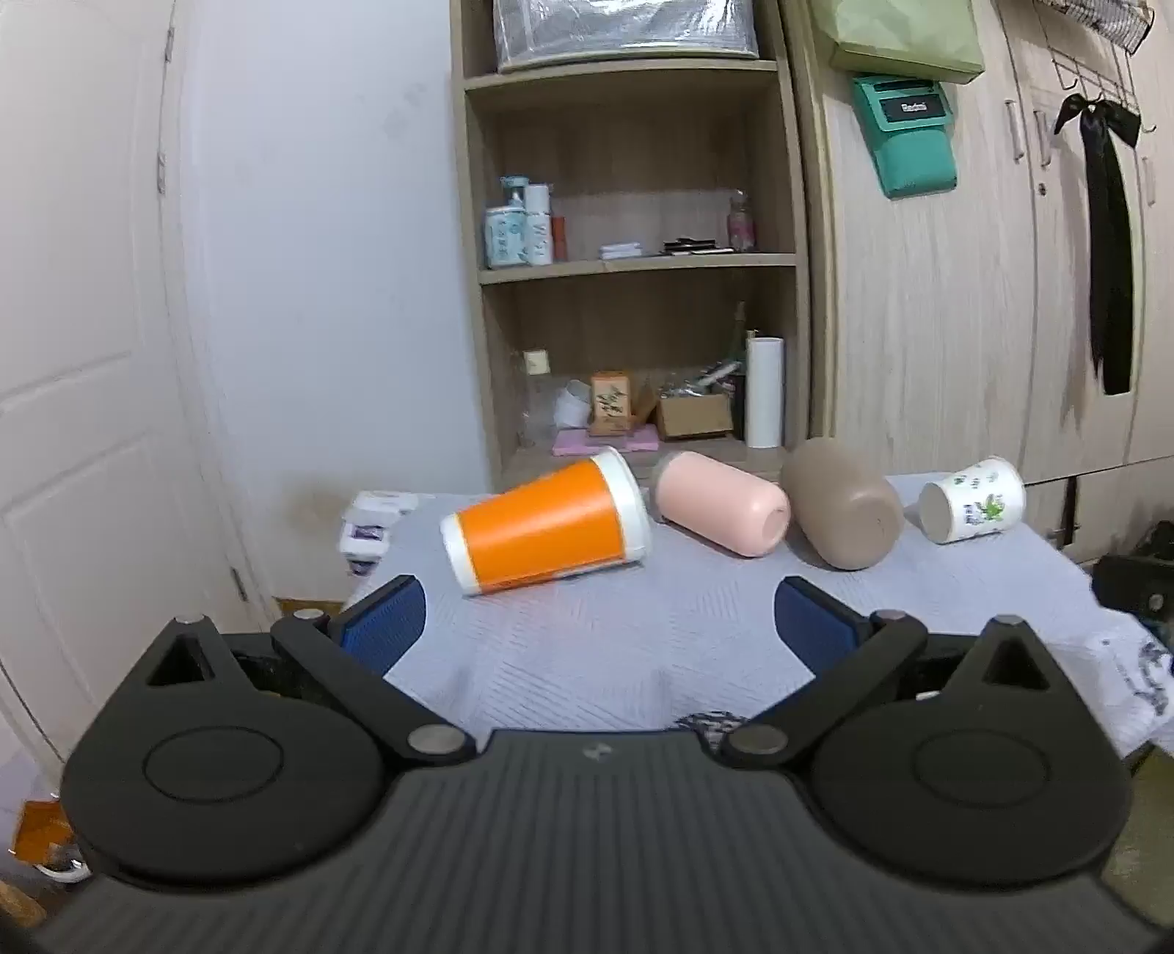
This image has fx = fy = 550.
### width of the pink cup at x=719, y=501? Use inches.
Maybe 2.3 in.

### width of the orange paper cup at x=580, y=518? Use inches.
Maybe 2.8 in.

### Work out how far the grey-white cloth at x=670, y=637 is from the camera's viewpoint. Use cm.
It's about 33.5 cm away.

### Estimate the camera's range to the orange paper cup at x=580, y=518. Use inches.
Depth: 14.9 in.

